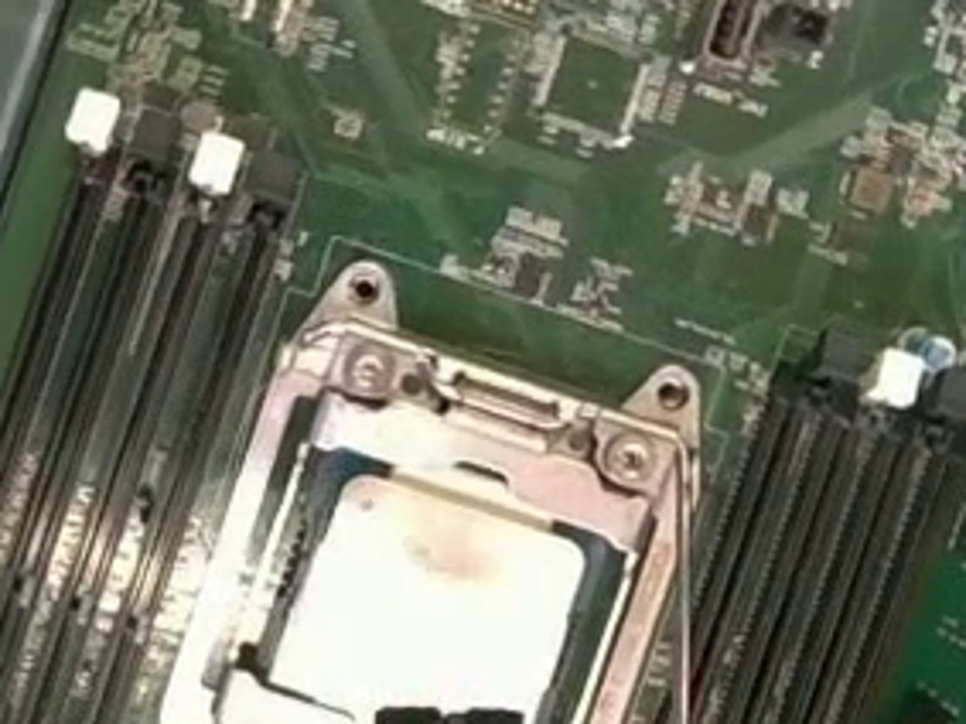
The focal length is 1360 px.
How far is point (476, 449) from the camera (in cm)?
22.5
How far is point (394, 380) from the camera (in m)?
0.23
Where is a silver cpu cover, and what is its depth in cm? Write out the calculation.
Location: (448, 537)
Opposite edges: (222, 530), (647, 668)
Size in the image = √((647 − 222)² + (668 − 530)²) = 447 px
True size ≈ 7.7 cm
Distance from the camera = focal length × true size ÷ size in the image = 1360 × 7.7 ÷ 447 = 23.4 cm
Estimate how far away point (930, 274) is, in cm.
23.4
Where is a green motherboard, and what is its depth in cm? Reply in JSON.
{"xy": [616, 70], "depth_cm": 23.2}
